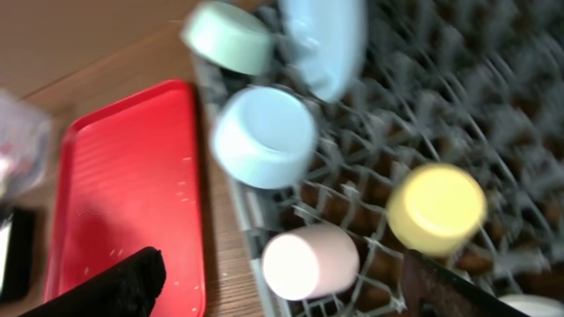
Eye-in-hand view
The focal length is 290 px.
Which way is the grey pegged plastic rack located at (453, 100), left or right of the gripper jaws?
right
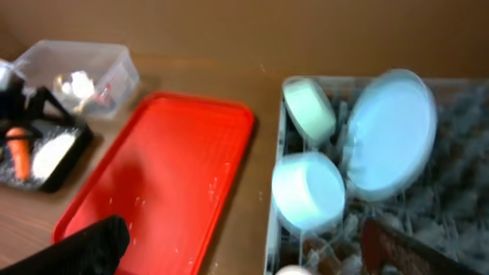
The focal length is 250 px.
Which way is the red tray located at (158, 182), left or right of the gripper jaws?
left
